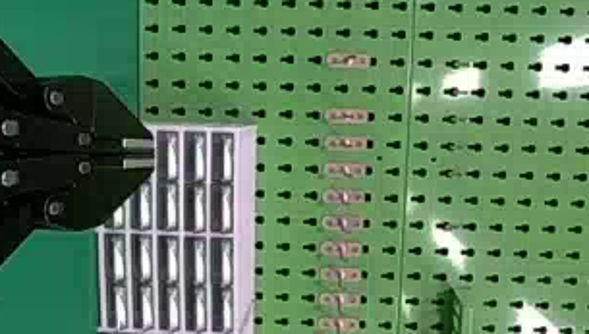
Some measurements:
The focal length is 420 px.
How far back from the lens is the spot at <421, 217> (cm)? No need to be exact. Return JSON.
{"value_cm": 77}
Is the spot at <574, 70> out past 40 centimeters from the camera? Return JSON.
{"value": true}
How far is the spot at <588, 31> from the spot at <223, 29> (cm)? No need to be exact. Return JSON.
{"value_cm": 66}
